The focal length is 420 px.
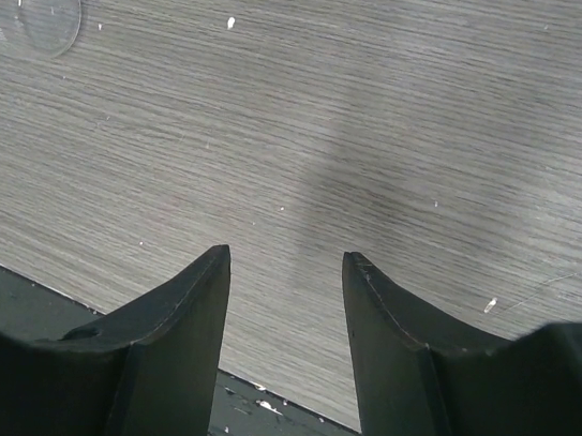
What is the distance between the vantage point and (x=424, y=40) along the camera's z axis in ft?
0.60

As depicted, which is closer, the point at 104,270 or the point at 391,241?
the point at 391,241

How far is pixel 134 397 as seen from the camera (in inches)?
2.45

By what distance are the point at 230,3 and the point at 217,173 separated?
85 mm

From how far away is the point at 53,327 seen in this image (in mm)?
290

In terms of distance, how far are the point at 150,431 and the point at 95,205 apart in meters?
0.21

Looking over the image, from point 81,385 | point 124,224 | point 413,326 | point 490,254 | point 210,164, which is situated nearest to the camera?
point 81,385

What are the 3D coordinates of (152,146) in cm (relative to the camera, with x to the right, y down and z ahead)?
(-7.8, -4.1, 23.6)

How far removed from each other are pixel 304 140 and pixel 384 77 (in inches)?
1.87

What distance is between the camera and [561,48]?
167mm

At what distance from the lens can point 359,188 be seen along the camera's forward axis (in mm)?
204

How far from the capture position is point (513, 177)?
0.598 ft

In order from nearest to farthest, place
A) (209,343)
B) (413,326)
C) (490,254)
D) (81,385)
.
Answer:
(81,385) → (413,326) → (209,343) → (490,254)

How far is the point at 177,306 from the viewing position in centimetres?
9.2

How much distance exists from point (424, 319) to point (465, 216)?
4.80 inches

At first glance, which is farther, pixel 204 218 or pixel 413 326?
pixel 204 218

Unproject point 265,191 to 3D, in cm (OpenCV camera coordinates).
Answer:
(-1.3, -1.4, 22.0)

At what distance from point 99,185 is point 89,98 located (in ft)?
0.17

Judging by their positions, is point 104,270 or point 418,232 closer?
point 418,232

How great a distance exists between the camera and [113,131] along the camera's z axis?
242 mm

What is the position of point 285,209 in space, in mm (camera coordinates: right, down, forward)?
(-3, -5, 219)

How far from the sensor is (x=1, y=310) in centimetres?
30.3

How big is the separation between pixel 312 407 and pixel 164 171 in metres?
0.16
